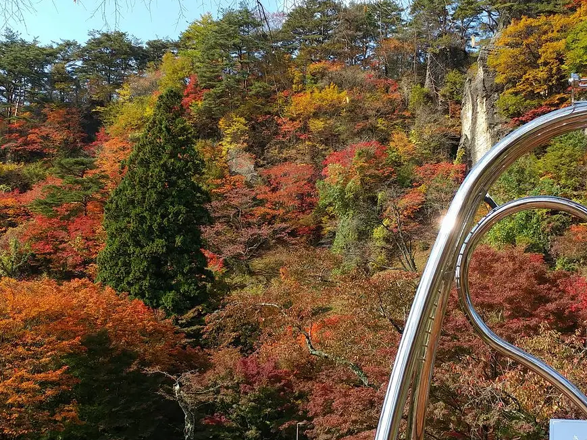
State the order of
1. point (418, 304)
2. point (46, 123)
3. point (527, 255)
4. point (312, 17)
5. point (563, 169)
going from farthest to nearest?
point (46, 123)
point (563, 169)
point (527, 255)
point (312, 17)
point (418, 304)

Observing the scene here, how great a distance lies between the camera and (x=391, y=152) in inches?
743

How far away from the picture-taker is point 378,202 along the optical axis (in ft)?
58.1

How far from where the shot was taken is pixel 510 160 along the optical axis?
2.14 meters

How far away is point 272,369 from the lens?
11252 mm

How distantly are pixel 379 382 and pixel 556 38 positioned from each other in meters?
13.5

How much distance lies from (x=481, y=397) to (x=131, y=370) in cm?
681

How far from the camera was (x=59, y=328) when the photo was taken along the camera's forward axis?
1113 centimetres

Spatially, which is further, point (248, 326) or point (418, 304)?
point (248, 326)

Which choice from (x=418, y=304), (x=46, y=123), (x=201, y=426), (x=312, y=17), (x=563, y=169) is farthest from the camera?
(x=46, y=123)

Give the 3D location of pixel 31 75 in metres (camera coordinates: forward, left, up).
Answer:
(15.84, 6.13, 3.42)

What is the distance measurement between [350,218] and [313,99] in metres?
5.25

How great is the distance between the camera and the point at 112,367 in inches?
457

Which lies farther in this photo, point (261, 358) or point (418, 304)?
point (261, 358)

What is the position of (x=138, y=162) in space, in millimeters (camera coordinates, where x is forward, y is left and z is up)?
(15967, 3683, 1395)

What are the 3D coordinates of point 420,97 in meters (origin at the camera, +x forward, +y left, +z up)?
(21.04, -4.20, 4.05)

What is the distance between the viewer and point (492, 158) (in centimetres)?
208

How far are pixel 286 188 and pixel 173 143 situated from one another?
4229 millimetres

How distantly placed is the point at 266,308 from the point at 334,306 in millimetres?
1376

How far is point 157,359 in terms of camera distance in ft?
39.9

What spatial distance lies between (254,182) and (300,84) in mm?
4471

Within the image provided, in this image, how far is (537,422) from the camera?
22.0 ft

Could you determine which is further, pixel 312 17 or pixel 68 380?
pixel 68 380
